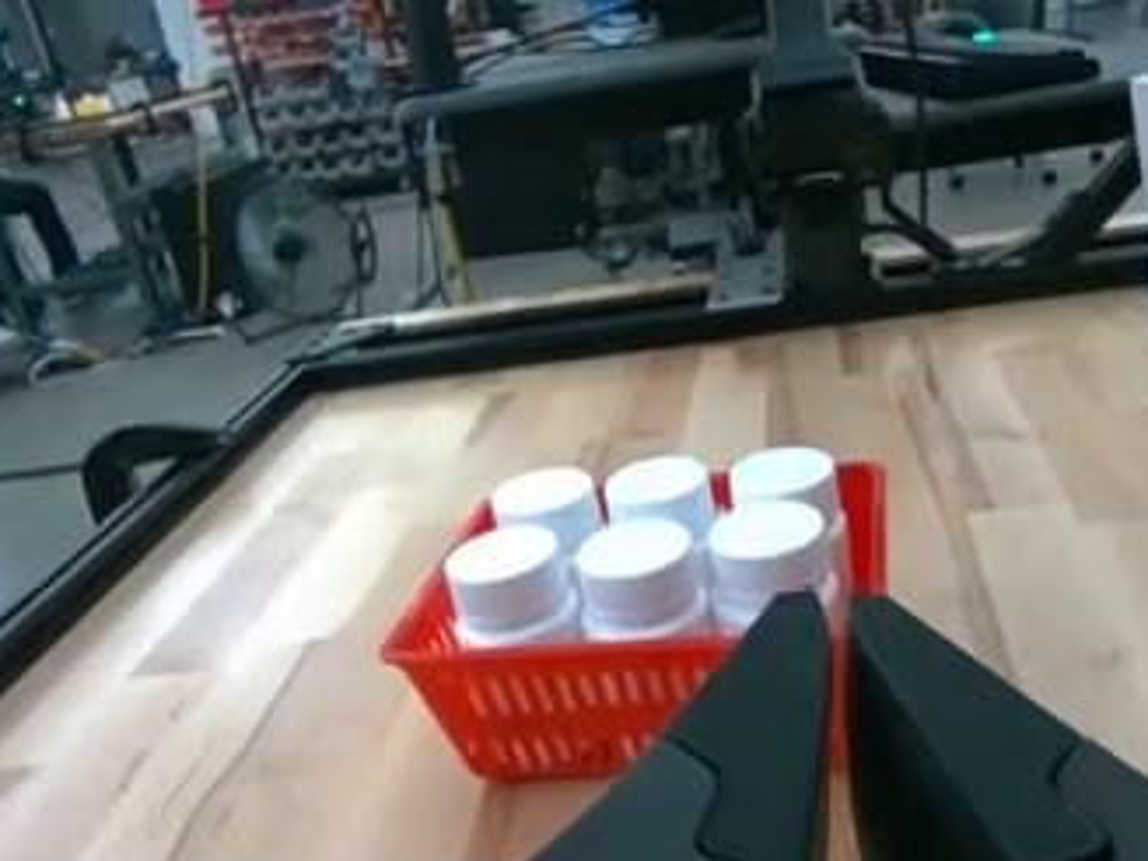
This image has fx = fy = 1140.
Q1. In this image, is the bottle at (516, 596) narrower than 1 centimetre?
A1. No

Q2. Estimate how far from the lens the red slotted plastic basket is. Round it.
A2. ~33 centimetres

Q3. Between the bottle at (516, 596) and the red slotted plastic basket at (554, 712), how far is it? Round it.
A3. ~4 centimetres

